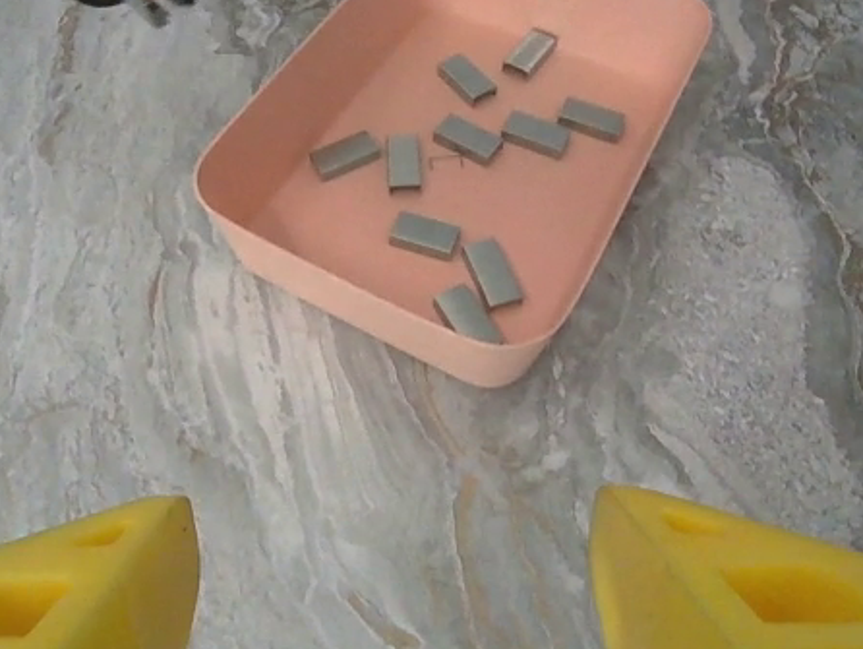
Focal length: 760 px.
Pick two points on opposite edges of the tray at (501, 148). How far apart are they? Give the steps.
Actual span ~ 13.4 cm
Endpoints: (300, 48), (622, 209)
Span in the image = sqrt((622 - 300)**2 + (209 - 48)**2) = 360 px
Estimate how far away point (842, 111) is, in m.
0.32
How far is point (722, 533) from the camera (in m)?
0.08
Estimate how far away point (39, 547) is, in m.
0.08
